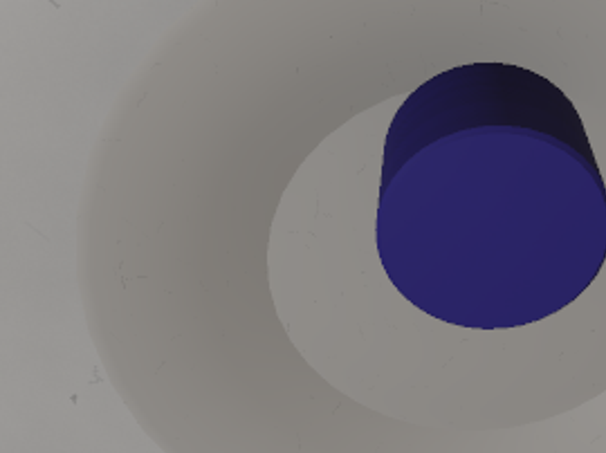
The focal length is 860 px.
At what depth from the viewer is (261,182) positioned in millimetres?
184

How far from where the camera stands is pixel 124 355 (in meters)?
0.20

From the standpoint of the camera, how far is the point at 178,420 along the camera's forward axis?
20.8 cm

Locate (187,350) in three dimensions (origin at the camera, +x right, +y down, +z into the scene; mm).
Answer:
(-26, 29, 202)

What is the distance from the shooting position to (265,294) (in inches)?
7.94

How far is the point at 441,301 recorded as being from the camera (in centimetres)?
15.6

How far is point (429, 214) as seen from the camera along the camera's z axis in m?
0.15

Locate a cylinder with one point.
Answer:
(490, 198)

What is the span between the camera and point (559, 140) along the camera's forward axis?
0.14 metres

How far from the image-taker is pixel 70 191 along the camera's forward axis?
19.9 centimetres
